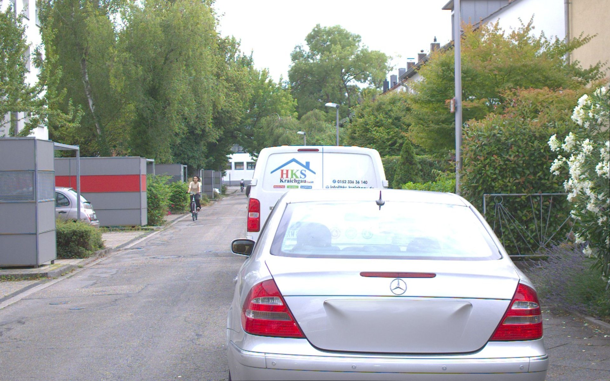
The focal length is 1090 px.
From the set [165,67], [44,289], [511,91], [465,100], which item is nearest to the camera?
[44,289]

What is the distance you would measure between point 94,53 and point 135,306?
38970 mm

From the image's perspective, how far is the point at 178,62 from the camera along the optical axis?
51.2 m

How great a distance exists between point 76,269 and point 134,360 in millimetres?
10198

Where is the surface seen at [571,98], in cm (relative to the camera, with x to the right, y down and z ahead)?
(437, -143, 1773)

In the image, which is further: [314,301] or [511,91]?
[511,91]

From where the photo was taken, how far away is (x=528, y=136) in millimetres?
15417

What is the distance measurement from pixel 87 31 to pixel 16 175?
3174 centimetres

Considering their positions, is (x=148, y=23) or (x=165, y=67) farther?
(x=165, y=67)

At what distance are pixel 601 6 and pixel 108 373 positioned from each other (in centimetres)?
1676

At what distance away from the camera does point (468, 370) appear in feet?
17.5

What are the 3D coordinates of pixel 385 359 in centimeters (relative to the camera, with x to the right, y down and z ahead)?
(41, 86, 543)

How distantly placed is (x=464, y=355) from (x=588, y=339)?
4365mm

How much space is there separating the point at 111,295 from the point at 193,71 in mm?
36054

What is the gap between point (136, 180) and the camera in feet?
115

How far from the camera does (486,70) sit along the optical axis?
60.6 ft

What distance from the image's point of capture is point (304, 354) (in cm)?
545

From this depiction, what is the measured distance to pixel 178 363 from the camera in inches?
355

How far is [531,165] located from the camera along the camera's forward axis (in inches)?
596

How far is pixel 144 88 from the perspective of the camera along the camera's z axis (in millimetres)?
49194

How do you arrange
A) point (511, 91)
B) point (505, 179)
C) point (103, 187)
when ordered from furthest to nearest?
point (103, 187)
point (511, 91)
point (505, 179)

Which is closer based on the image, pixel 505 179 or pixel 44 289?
pixel 505 179

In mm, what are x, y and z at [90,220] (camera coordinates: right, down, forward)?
(-4602, 726, 23548)
